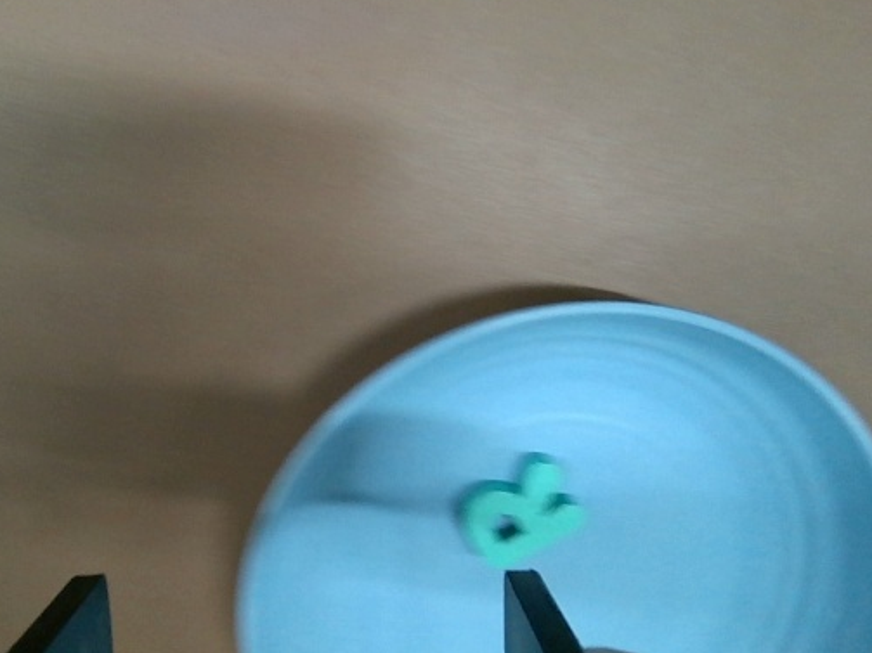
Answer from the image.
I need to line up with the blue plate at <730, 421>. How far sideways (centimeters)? 12.6 centimeters right
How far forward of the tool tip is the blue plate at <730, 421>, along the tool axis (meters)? around 0.041 meters
